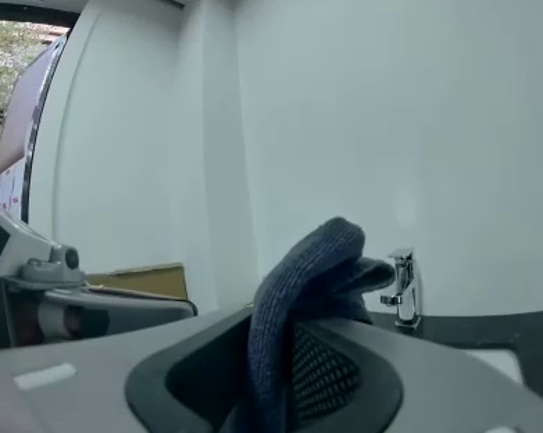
Query: The faucet at x=406, y=287 and the spot at x=152, y=171: how much farther off is the second one? Tell me briefly.
Result: 48.0 cm farther.
Query: is the spot at x=261, y=57 behind the spot at x=345, y=114 depth-wise
Result: yes
Query: In this picture, how far from the camera is the spot at x=261, y=50? Tell me briefly.
Result: The depth is 78.1 cm.
Query: Which is farther away in this picture, the spot at x=154, y=133 or the spot at x=102, y=253? Tell me briefly.
Result: The spot at x=154, y=133 lies farther out.
Query: How much distance separates the camera from the spot at x=446, y=132? Tell me briefly.
Result: Estimated at 37.6 cm.
Query: Find the real distance, not the image one, between the spot at x=446, y=132 and the faucet at x=406, y=287. Tell me briefly.
Result: I'd say 35.8 cm.
